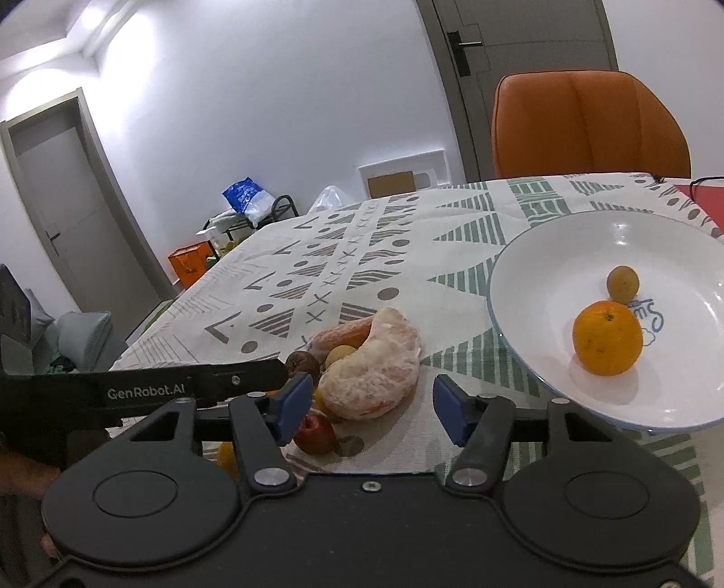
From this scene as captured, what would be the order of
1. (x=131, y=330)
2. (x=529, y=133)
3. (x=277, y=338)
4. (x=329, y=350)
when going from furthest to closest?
(x=131, y=330) → (x=529, y=133) → (x=277, y=338) → (x=329, y=350)

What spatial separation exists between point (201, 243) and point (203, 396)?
7.900 feet

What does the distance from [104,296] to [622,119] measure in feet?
9.731

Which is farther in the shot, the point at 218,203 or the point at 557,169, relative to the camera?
the point at 218,203

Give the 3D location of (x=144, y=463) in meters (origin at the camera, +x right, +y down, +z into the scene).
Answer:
(-0.046, 0.034, 0.051)

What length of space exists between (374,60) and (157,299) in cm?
244.5

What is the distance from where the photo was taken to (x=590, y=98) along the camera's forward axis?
1.676ft

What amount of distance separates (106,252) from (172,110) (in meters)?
1.191

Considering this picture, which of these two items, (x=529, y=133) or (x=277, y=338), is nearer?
(x=277, y=338)

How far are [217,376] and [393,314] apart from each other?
127 millimetres

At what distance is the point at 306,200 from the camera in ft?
6.157

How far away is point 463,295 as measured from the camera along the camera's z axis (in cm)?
25.3

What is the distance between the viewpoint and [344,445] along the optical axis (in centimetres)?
17.9

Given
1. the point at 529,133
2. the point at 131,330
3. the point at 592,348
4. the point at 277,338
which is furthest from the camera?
the point at 131,330

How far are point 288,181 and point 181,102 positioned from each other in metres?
0.944

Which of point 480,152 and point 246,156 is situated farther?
point 246,156

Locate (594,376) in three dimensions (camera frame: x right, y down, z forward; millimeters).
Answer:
(123, 43, 153)

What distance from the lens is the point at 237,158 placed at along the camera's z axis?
181.6cm

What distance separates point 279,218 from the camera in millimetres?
1898

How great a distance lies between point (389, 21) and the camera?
116.7 cm

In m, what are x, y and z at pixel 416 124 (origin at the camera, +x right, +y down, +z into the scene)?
(0.215, -0.836, 1.464)

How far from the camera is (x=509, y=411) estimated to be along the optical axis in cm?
8.2

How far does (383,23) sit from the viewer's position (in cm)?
118.2
